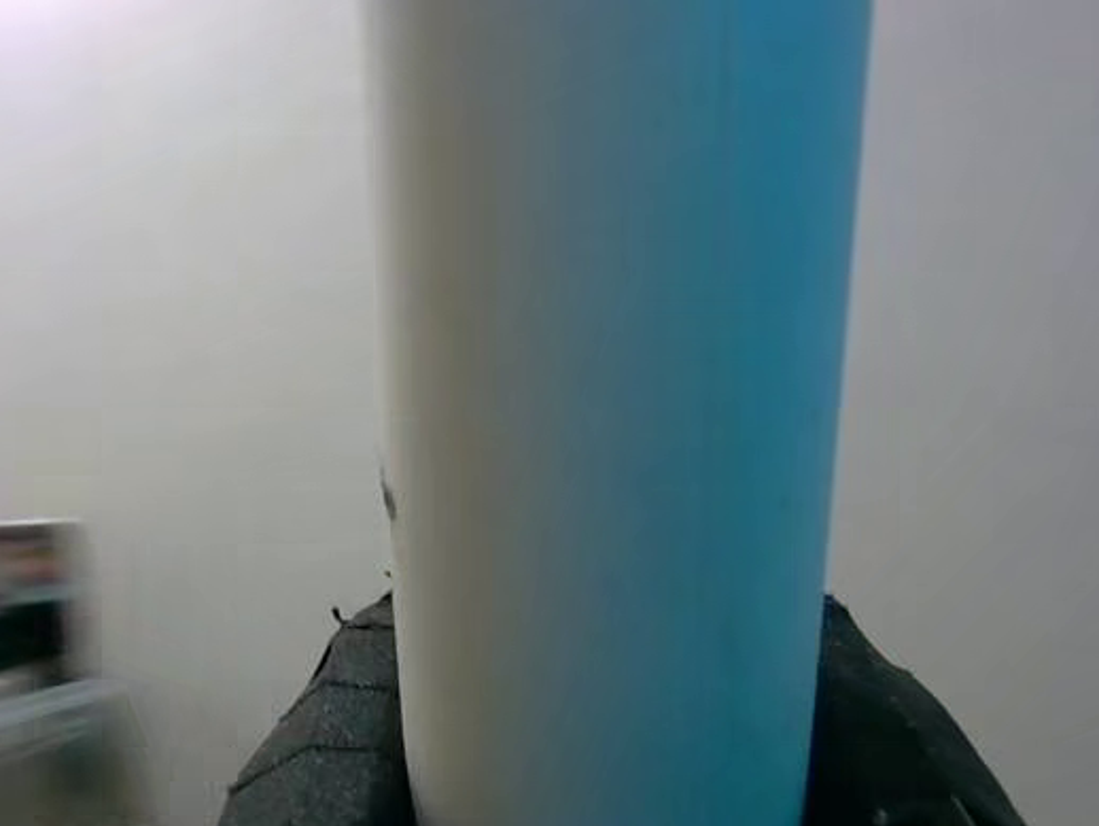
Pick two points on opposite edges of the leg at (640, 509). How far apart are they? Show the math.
Physical span ≈ 3.1 cm
Endpoints: (389, 509), (828, 509)
Span in the image = 828 - 389 = 439 px
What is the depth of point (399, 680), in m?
0.067
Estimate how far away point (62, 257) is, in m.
0.789
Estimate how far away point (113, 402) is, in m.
0.777
